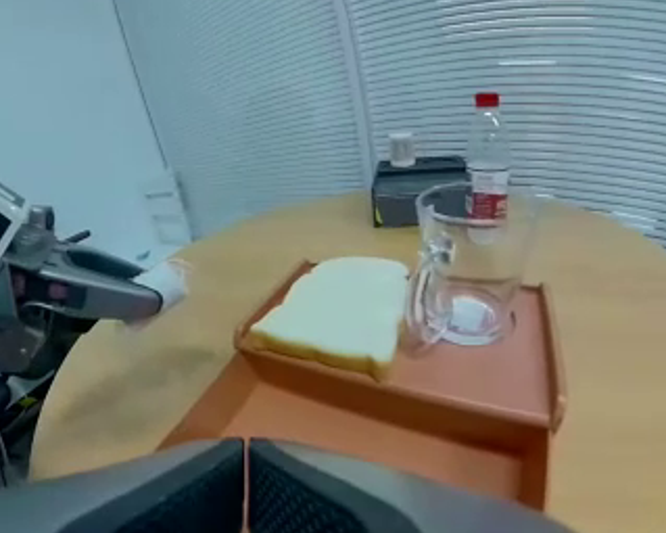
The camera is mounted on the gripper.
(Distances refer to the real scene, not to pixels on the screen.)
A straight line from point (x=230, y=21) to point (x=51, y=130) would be 40.6in long.
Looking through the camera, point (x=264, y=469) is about 3.4in away.
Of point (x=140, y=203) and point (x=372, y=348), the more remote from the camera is point (x=140, y=203).
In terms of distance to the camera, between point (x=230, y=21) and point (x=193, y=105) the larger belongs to point (x=193, y=105).
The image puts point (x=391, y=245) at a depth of 21.9in.
